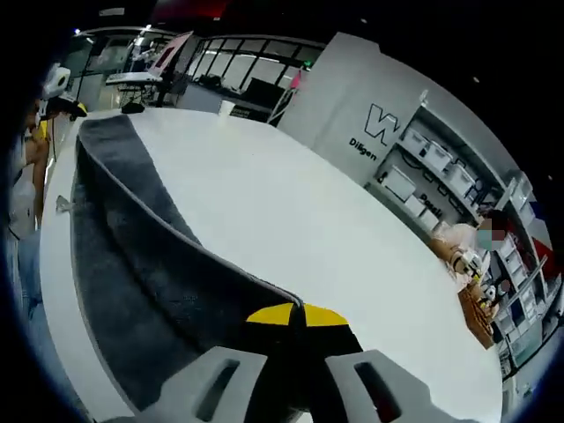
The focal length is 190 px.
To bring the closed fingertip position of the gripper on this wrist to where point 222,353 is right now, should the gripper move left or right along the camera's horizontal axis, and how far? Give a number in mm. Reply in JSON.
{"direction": "left", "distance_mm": 40}

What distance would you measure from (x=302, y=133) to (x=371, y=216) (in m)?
2.40

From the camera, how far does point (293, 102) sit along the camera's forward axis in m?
2.53

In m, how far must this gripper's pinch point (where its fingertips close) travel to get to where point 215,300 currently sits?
0.09

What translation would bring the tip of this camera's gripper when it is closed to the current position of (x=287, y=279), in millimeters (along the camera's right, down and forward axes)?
(-17, 29, 123)

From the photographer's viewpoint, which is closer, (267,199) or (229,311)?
(229,311)

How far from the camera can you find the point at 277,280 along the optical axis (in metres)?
0.24

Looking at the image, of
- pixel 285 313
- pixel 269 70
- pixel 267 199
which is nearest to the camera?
pixel 285 313

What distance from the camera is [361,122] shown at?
2301 mm

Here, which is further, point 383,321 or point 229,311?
point 383,321

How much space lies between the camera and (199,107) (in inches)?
80.17

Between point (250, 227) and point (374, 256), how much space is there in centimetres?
31.9

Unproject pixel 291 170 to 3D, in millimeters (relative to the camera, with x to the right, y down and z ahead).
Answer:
(-2, -165, 613)

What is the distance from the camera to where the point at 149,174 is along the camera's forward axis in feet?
0.78

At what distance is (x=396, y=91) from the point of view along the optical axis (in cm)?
188.4

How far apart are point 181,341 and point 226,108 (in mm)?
945

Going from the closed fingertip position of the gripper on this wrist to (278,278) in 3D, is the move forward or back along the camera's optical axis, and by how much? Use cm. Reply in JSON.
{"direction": "forward", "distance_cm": 11.6}

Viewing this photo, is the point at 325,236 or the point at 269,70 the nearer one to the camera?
the point at 325,236

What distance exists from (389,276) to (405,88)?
2827 millimetres

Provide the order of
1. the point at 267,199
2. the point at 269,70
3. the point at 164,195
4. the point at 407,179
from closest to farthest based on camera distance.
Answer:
1. the point at 164,195
2. the point at 267,199
3. the point at 407,179
4. the point at 269,70

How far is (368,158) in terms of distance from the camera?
7.914 feet

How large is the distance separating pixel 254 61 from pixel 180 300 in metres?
5.11

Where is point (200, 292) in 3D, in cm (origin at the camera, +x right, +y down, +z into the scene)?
(-8.8, 7.0, 15.4)

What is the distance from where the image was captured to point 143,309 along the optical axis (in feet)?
0.38

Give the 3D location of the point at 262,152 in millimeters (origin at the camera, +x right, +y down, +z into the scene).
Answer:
(-103, -232, 615)

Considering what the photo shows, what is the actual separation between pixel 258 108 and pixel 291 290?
280.8cm

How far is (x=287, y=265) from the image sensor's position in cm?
27.2
